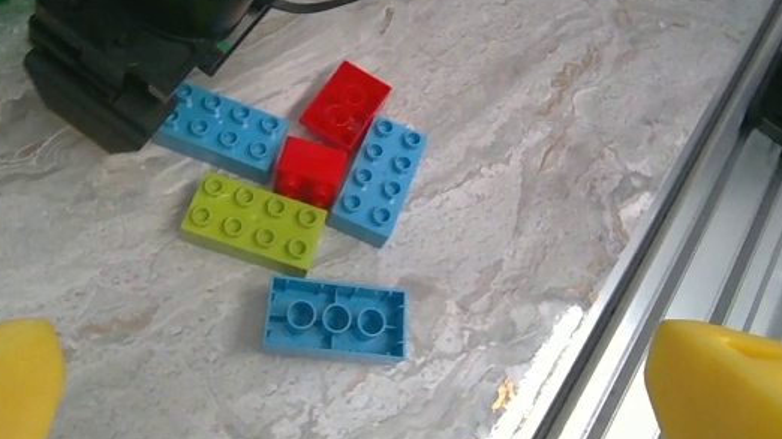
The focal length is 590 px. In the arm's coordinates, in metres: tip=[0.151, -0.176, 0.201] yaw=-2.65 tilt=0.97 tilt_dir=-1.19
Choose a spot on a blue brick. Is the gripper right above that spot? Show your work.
Blue brick: at (325, 319)
Where the gripper would land: (286, 427)
Offset right in the image ≈ 0.015 m
Offset up in the image ≈ 0.043 m
Image right, in the arm's axes = (cos(yaw), sin(yaw)) = (cos(-2.65), sin(-2.65)) = (-0.882, -0.472)
Image up, in the arm's axes = (-sin(yaw), cos(yaw)) = (0.472, -0.882)
Move = offset right · image right + offset up · image up = 0.015 · (-0.882, -0.472) + 0.043 · (0.472, -0.882) = (0.007, -0.045) m
Target = tip + move = (0.151, -0.176) + (0.007, -0.045) = (0.158, -0.221) m
Distance to move = √(0.007² + (-0.045)²) = 0.046 m
Lined up (within 0.02 m)? 0.046 ≥ 0.02, so no
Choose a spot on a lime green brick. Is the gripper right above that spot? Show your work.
Lime green brick: at (238, 219)
Where the gripper would land: (286, 427)
Offset right in the image ≈ -0.028 m
Offset up in the image ≈ 0.088 m
Image right, in the arm's axes = (cos(yaw), sin(yaw)) = (cos(-2.65), sin(-2.65)) = (-0.882, -0.472)
Image up, in the arm's axes = (-sin(yaw), cos(yaw)) = (0.472, -0.882)
Move = offset right · image right + offset up · image up = -0.028 · (-0.882, -0.472) + 0.088 · (0.472, -0.882) = (0.066, -0.064) m
Target = tip + move = (0.151, -0.176) + (0.066, -0.064) = (0.217, -0.240) m
Distance to move = √(0.066² + (-0.064)²) = 0.092 m
Lined up (within 0.02 m)? 0.092 ≥ 0.02, so no
